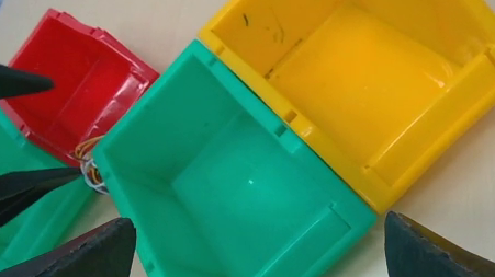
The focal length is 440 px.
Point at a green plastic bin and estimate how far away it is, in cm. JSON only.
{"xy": [243, 218], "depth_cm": 33.2}
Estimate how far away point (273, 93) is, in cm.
25.1
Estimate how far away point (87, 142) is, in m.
0.372
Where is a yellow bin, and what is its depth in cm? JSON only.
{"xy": [367, 43], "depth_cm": 32.6}
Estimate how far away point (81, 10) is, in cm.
63.0
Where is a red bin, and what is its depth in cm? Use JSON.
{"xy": [99, 78], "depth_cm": 52.3}
